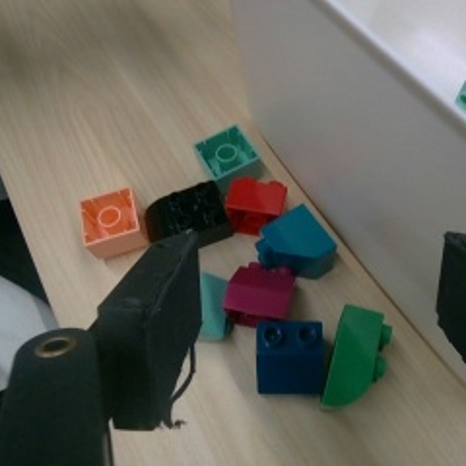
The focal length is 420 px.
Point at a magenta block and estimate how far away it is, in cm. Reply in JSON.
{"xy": [261, 288], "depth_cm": 21.0}
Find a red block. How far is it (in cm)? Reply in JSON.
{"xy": [257, 199], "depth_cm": 23.3}
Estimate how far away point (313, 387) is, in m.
0.200
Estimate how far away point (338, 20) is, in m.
0.127
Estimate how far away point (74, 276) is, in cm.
24.9
